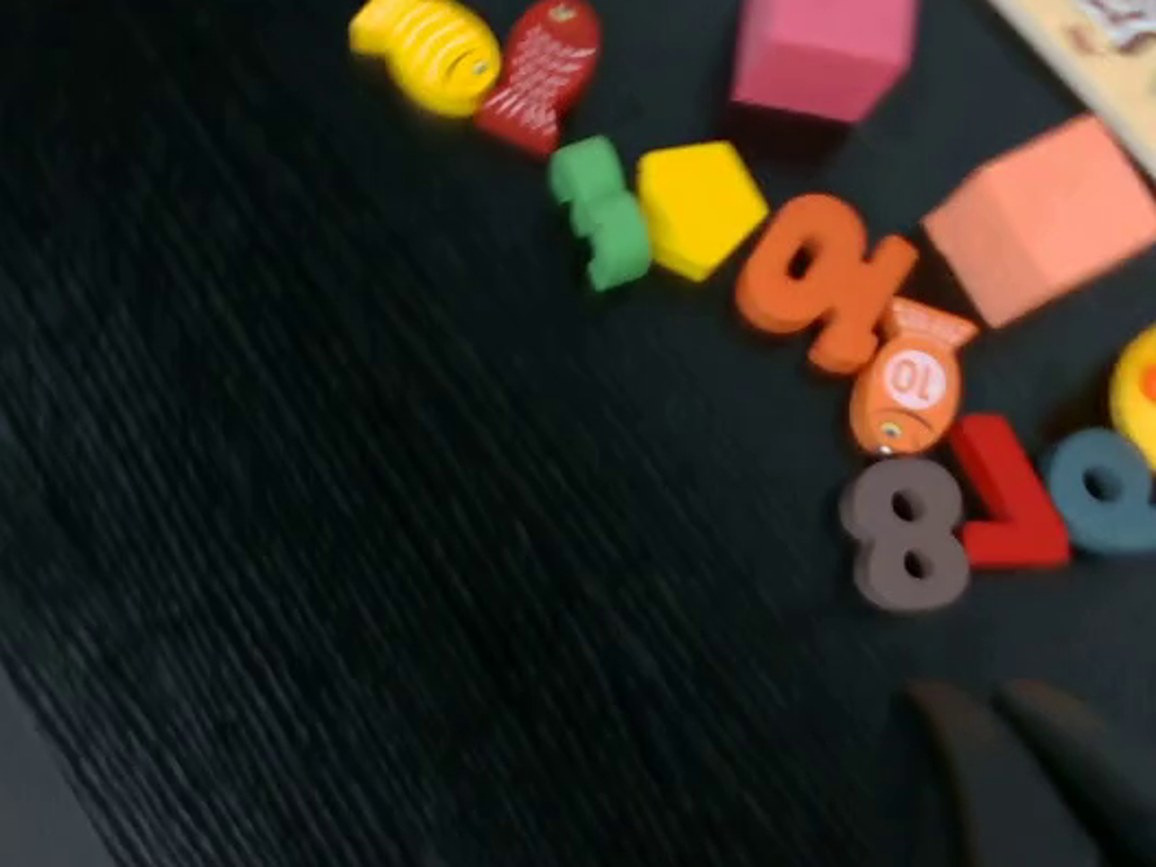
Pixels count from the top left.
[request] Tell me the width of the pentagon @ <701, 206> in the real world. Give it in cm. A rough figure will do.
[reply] 3 centimetres
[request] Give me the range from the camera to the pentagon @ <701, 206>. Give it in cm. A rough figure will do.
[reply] 34 centimetres
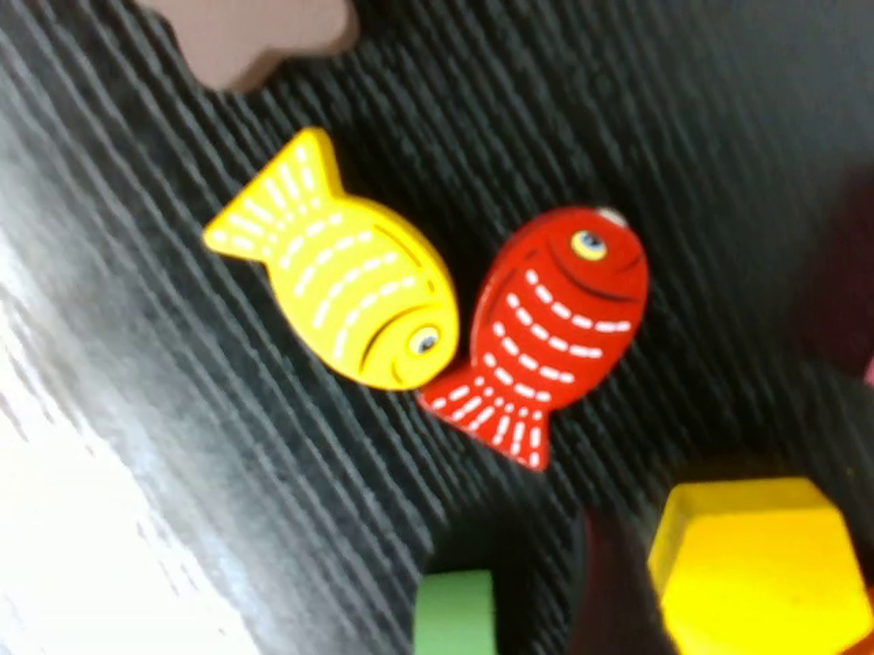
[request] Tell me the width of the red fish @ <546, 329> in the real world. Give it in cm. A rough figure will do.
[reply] 2 centimetres
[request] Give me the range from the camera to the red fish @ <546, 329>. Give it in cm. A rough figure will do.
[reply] 13 centimetres
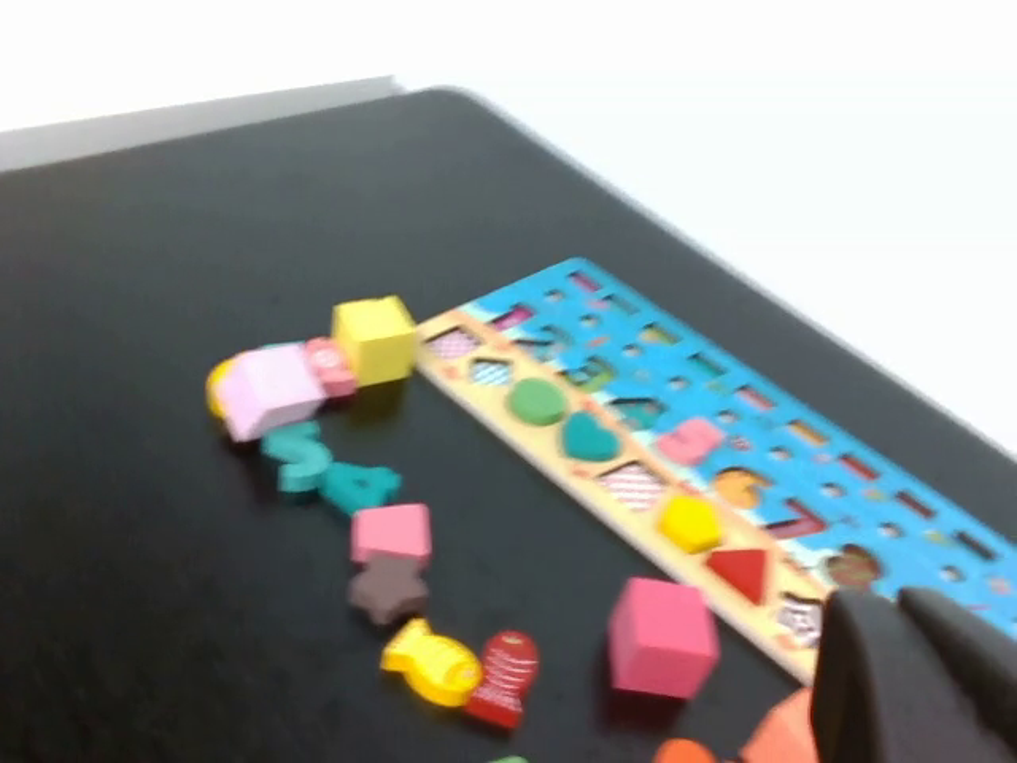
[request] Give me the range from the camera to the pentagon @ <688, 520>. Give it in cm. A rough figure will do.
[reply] 49 centimetres
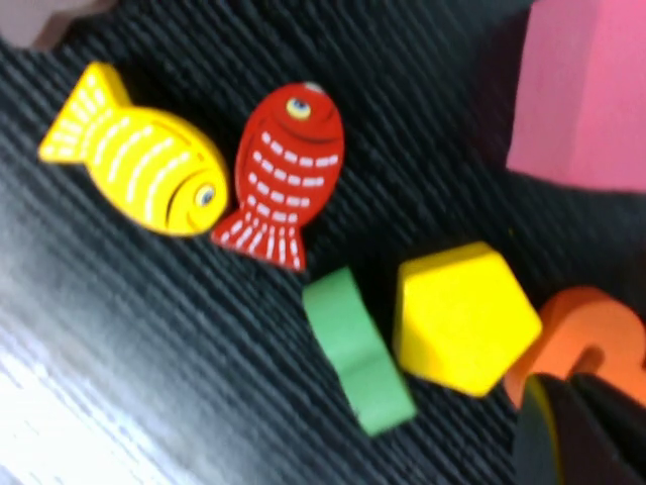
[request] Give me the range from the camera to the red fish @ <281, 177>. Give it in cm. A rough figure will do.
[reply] 14 centimetres
